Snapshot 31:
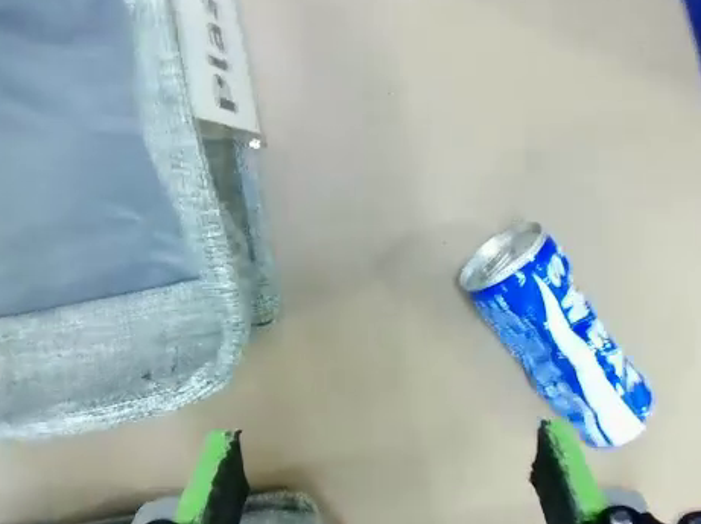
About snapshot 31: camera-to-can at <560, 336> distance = 25.4 centimetres
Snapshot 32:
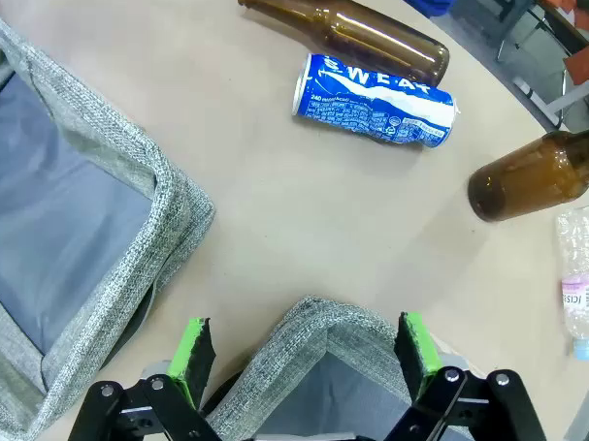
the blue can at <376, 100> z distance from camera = 24.9 centimetres
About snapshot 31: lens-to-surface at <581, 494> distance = 9.9 centimetres
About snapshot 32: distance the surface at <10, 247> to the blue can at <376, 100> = 32.6 centimetres
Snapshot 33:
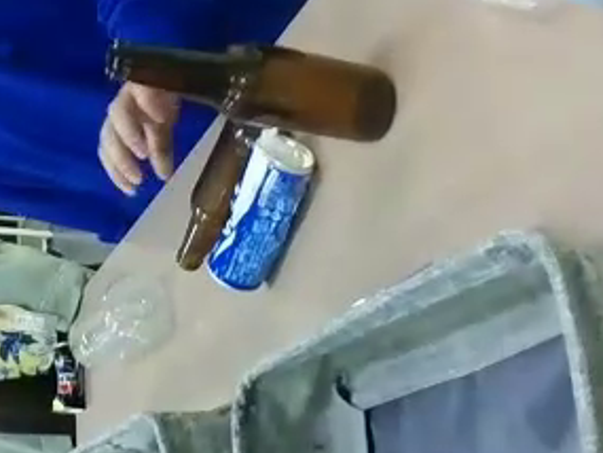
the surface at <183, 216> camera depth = 85.4 centimetres
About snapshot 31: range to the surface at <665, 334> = 31.8 centimetres
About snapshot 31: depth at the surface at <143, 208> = 26.6 centimetres
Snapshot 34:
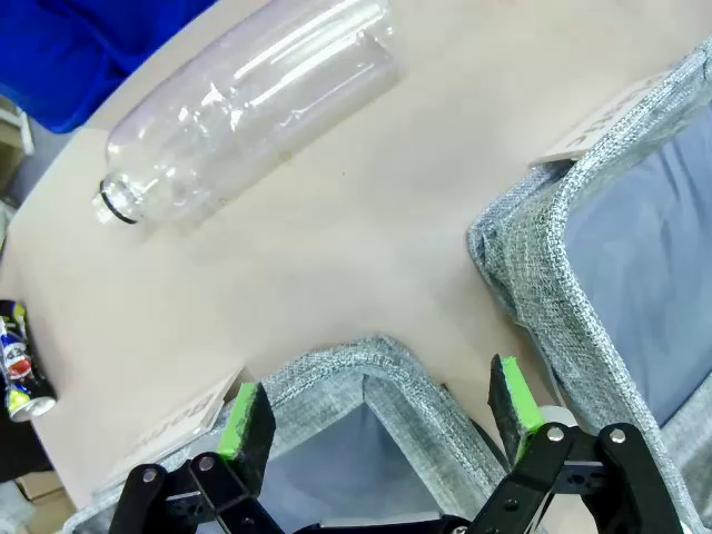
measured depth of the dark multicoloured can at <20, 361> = 27.0 centimetres
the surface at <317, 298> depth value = 26.0 centimetres
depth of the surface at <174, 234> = 28.4 centimetres
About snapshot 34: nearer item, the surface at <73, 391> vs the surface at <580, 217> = the surface at <580, 217>
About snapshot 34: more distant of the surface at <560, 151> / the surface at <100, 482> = the surface at <100, 482>
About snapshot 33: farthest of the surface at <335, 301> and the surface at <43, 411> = the surface at <43, 411>
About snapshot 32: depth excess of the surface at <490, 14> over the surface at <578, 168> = 117.9 centimetres
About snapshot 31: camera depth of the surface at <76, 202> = 26.1 centimetres
